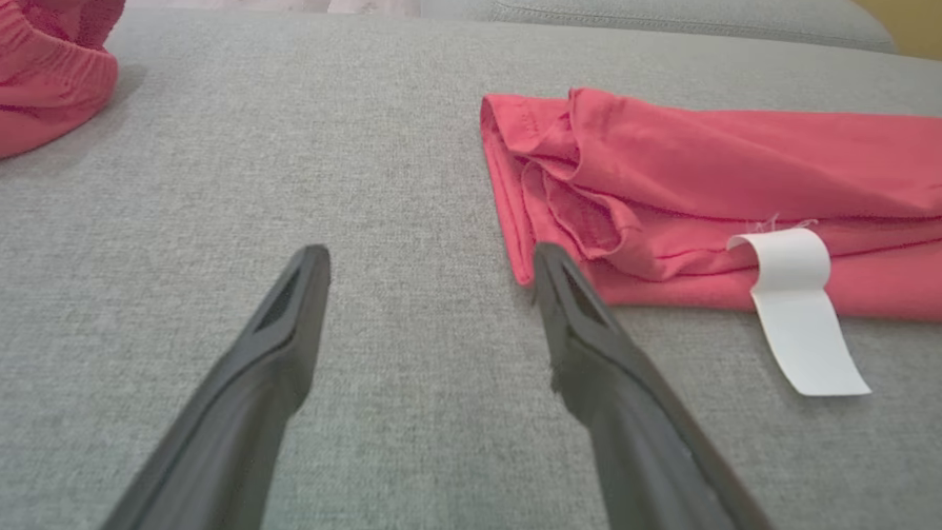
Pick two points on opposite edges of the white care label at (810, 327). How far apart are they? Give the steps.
True size ≈ 5.2 cm
Endpoints: (770, 232), (839, 396)
Size in the image = sqrt((839 - 770)^2 + (396 - 232)^2) = 178 px
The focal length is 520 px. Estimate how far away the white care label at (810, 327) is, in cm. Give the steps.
Depth = focal length * true size / size in the image = 520 * 5.2 / 178 = 15.2 cm
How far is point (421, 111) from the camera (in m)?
0.248
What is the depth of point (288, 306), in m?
0.084
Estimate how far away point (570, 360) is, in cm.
8.4
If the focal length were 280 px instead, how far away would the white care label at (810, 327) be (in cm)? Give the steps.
Depth = focal length * true size / size in the image = 280 * 5.2 / 178 = 8.2 cm
